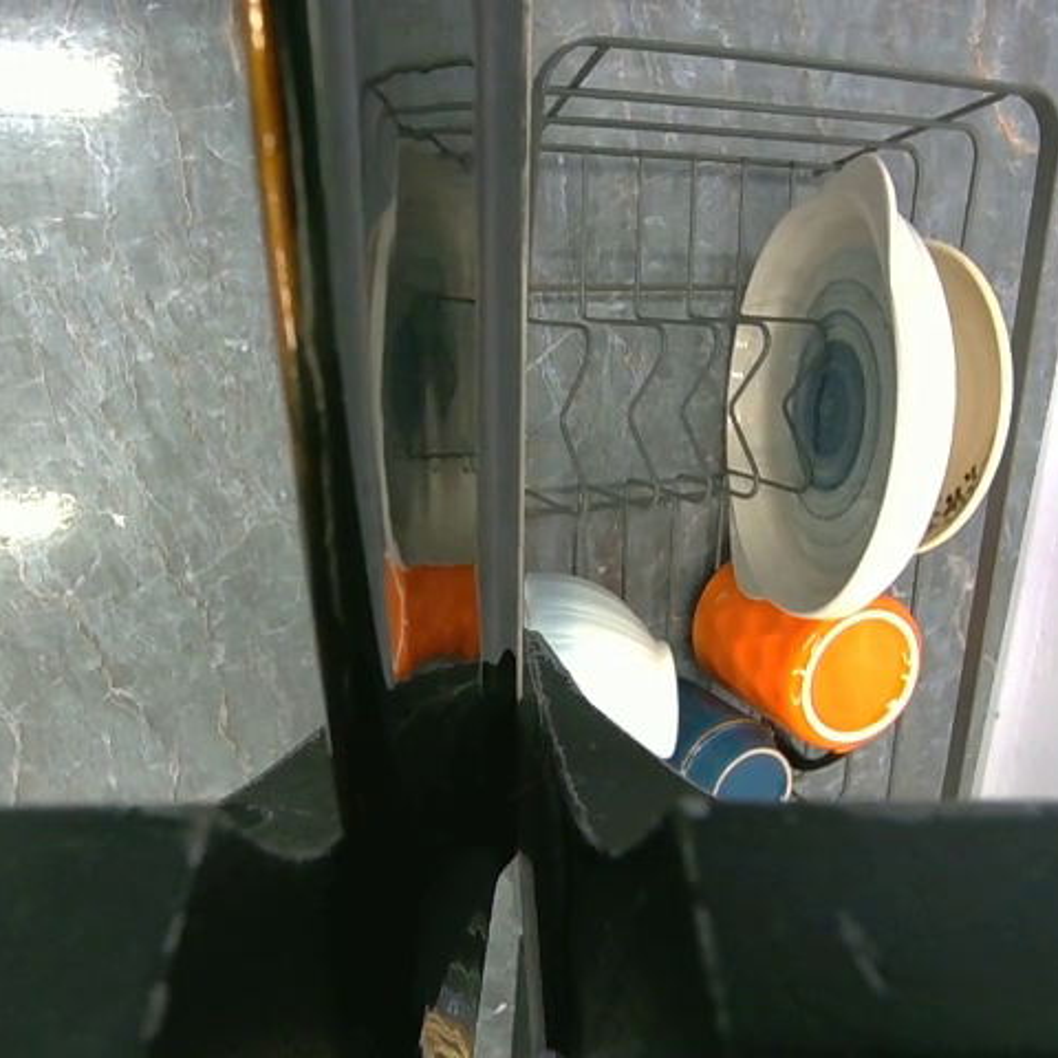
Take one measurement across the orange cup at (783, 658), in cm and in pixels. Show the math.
True span: about 11.3 cm
Edge pixels: (692, 640), (915, 684)
Span in pixels = sqrt((915 - 692)^2 + (684 - 640)^2) = 227 px
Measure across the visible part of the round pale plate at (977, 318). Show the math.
True span: about 11.2 cm
Edge pixels: (965, 524), (971, 262)
Span in pixels = sqrt((971 - 965)^2 + (524 - 262)^2) = 262 px
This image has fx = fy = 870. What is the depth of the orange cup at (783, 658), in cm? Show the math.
Depth = focal length * true span / span in pixels = 870 * 11.3 / 227 = 43.3 cm
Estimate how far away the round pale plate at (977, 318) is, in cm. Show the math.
Depth = focal length * true span / span in pixels = 870 * 11.2 / 262 = 37.2 cm
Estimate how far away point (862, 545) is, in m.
0.338
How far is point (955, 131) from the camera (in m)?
0.489
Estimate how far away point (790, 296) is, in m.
0.411
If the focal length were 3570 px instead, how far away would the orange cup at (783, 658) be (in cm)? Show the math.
Depth = focal length * true span / span in pixels = 3570 * 11.3 / 227 = 177.7 cm
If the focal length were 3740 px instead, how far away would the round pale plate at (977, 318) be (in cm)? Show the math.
Depth = focal length * true span / span in pixels = 3740 * 11.2 / 262 = 159.9 cm
